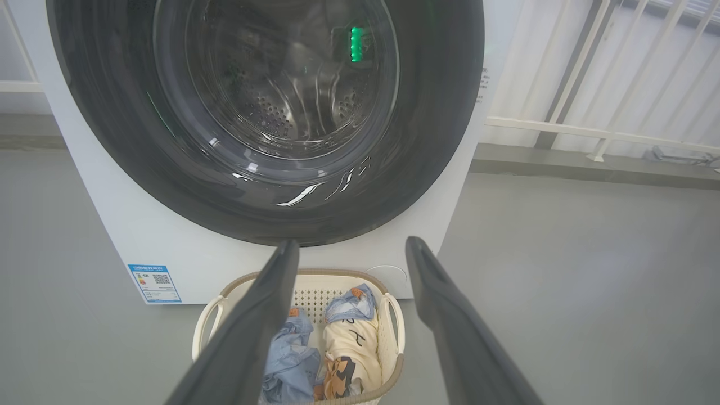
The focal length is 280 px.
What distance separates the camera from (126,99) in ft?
1.041

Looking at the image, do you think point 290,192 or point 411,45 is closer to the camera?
point 411,45

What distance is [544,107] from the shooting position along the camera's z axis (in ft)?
4.373

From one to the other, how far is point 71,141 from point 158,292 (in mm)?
305

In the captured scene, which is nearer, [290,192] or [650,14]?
[290,192]

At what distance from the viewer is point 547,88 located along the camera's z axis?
4.201ft

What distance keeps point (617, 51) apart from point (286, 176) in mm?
1592

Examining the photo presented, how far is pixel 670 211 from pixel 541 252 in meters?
0.859

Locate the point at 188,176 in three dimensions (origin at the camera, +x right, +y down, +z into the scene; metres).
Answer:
(-0.234, -0.031, 0.374)

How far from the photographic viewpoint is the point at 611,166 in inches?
52.85

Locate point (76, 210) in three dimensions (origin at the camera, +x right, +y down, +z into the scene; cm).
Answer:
(-82.0, 3.1, 76.6)

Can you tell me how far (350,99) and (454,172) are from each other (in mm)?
202

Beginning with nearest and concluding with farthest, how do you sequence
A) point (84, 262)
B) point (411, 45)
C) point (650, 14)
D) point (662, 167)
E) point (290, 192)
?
point (411, 45)
point (290, 192)
point (84, 262)
point (650, 14)
point (662, 167)

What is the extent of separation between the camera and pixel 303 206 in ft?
1.361

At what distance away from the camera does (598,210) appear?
1095 mm

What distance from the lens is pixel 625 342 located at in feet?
1.939

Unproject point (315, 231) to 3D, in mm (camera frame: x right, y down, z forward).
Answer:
(-69, 51, 431)

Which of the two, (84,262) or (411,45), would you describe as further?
(84,262)

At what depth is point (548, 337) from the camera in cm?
58.9

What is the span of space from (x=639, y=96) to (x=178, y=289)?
6.486ft

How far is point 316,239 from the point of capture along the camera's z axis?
1.441ft

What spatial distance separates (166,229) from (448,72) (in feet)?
1.562

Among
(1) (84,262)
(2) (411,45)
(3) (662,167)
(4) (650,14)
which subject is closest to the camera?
(2) (411,45)
